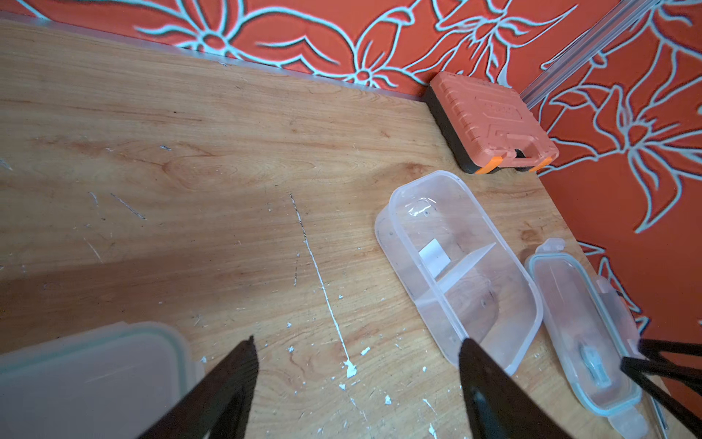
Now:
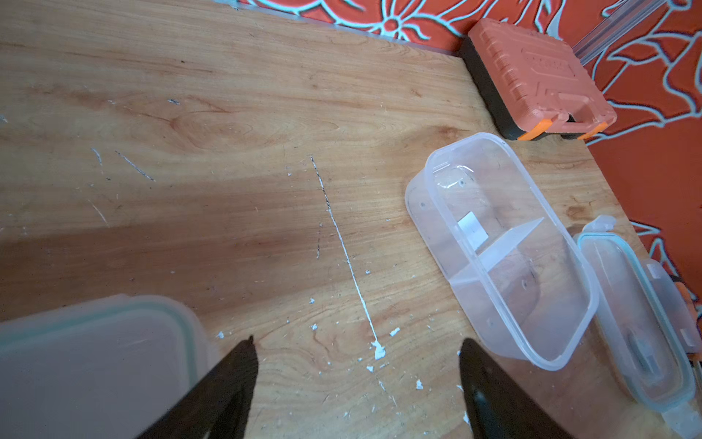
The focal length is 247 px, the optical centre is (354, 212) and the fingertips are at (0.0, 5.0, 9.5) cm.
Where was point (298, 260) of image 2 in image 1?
[277, 288]
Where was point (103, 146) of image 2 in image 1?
[100, 189]
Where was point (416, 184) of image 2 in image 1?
[385, 215]
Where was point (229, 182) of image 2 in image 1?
[214, 218]
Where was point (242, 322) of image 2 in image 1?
[224, 347]
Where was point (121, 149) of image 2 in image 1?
[117, 192]
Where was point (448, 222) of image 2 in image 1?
[409, 249]
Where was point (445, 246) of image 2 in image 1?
[410, 270]
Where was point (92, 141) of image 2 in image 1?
[90, 185]
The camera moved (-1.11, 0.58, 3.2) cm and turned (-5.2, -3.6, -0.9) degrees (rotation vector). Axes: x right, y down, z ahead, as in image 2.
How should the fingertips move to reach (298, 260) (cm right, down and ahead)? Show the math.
Same point in image 1: (277, 288)
Lens distortion: small
With the camera's turn undone = (277, 288) rotated by (5.2, 3.6, 0.9) degrees = (294, 262)
Parallax in x = 294 - 298 = -4 px, too small to triangulate
Estimated depth ≈ 20.6 cm
Right of the camera ≈ -4.7 cm
Down from the camera ≈ 3.8 cm
Offset = (right, down, depth) - fingertips = (-4.7, 3.8, 20.6) - (0.0, 5.0, 9.5) = (-4.7, -1.2, 11.1) cm
Between the fingers? no
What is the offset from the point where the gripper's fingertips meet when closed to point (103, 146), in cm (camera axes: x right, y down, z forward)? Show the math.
Same point in image 1: (100, 189)
Lens distortion: small
With the camera's turn undone = (100, 189) rotated by (5.2, 3.6, 0.9) degrees = (128, 164)
Parallax in x = 128 - 103 = 25 px
Pixels from centre = 128 - 354 = -226 px
Depth = (focal length * move right - pixels from centre * move ahead) / parallax = (247 * (-1.11) - (-226) * 3.2) / 25 = (-274.17 - (-723.2)) / 25 = 449.03 / 25 = 18.0 cm
Right of the camera ≈ -18.5 cm
Down from the camera ≈ -4.5 cm
Offset = (right, down, depth) - fingertips = (-18.5, -4.5, 18.0) - (0.0, 5.0, 9.5) = (-18.5, -9.5, 8.5) cm
Between the fingers? no
